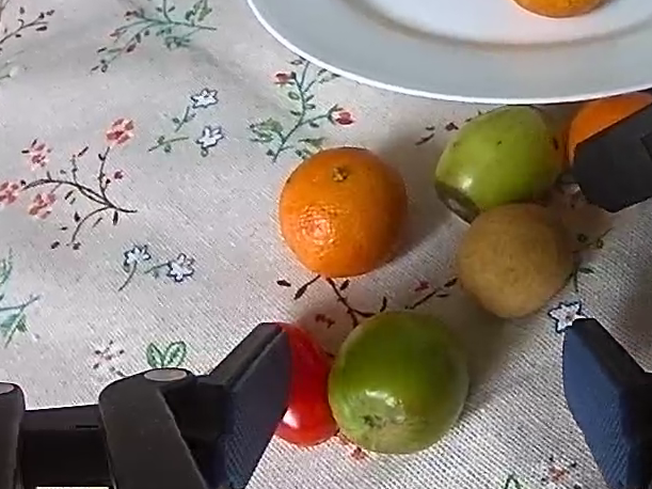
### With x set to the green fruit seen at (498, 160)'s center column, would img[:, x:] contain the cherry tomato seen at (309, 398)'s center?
No

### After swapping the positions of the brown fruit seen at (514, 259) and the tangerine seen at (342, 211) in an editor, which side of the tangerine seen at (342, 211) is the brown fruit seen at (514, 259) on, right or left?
Left

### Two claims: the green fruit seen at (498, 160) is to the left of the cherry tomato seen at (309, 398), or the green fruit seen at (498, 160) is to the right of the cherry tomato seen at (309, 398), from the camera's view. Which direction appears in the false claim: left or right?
Left

